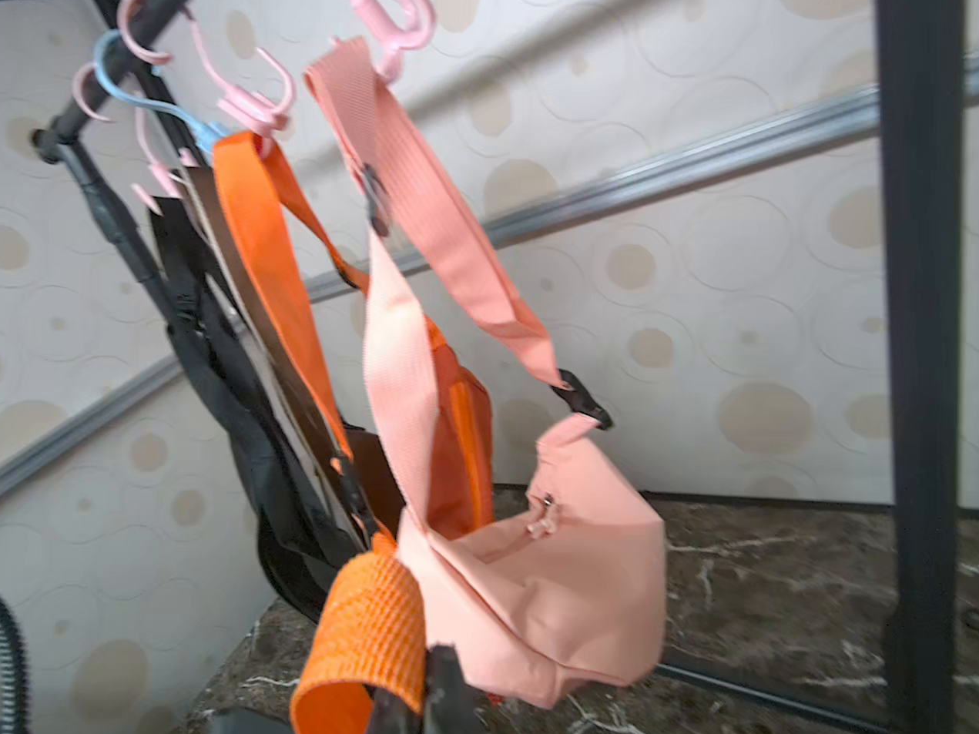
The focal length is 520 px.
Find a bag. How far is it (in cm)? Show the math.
Position in the image: (544, 592)
Endpoints: (352, 40), (580, 683)
Size in pixels = sqrt((580 - 352)^2 + (683 - 40)^2) = 682 px
Actual size: about 33.2 cm
Distance = focal length * actual size / size in pixels = 520 * 33.2 / 682 = 25.3 cm
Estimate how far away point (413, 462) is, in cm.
26.7
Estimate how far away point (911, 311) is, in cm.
19.9
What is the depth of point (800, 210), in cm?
52.1
